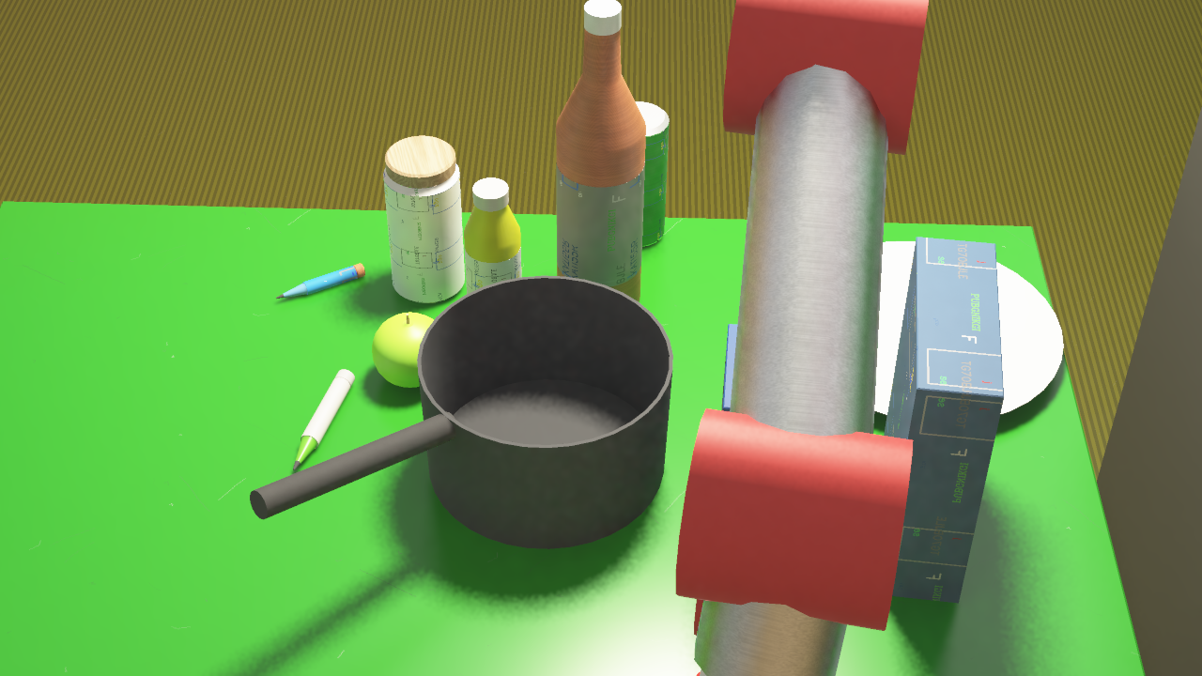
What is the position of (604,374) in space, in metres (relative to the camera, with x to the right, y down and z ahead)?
(0.003, 0.031, 1.521)

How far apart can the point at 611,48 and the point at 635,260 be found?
0.705 feet

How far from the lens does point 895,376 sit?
1427 millimetres

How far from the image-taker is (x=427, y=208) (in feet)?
5.064

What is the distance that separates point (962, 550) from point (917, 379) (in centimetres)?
16.6

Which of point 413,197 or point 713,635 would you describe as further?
point 413,197

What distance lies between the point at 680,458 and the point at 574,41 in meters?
2.169

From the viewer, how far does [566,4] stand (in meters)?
3.638

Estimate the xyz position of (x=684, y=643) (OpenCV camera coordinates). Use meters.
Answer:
(0.062, 0.228, 1.333)

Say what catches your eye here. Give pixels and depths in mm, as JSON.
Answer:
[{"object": "jar", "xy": [424, 219], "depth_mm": 1550}, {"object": "marker", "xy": [327, 281], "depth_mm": 1627}]

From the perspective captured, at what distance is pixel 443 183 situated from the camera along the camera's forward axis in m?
1.541

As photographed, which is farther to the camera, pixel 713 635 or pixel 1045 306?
pixel 1045 306

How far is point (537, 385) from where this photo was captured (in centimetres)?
153.6

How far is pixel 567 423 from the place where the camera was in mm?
1501

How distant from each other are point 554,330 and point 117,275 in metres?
0.432

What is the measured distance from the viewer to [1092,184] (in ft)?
10.491

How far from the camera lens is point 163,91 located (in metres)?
3.385

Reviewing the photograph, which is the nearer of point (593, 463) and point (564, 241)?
point (593, 463)
